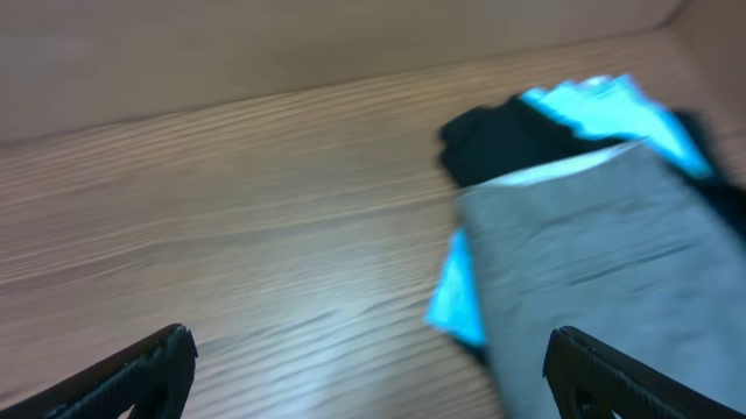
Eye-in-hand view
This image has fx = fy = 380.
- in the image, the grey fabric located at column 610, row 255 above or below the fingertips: above
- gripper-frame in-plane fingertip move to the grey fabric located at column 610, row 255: right: 21 cm, down: 10 cm
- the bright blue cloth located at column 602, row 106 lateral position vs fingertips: right: 24 cm
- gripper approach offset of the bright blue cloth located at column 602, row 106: 34 cm
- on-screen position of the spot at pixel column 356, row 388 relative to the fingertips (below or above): below
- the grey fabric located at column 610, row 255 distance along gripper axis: 21 cm
